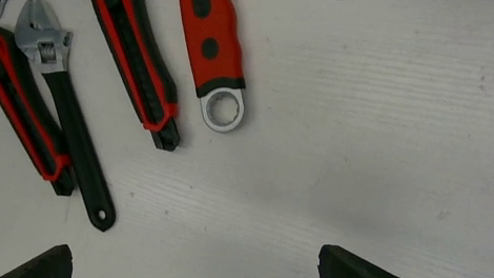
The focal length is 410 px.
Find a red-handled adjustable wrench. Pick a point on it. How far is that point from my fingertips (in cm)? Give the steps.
Where the fingertips would meet: at (193, 256), depth: about 14.9 cm
Red-handled adjustable wrench: at (209, 20), depth: about 26.7 cm
Ahead = object depth - fingertip depth = 26.7 - 14.9 = 11.8 cm
Right of the fingertips: about 0.9 cm
Down from the fingertips: about -13.4 cm
Distance = sqrt(ahead^2 + right^2 + down^2) = sqrt(11.8^2 + 0.9^2 + (-13.4)^2) = 17.9 cm
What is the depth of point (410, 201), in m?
0.25
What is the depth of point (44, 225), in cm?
35.5
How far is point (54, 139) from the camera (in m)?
0.32
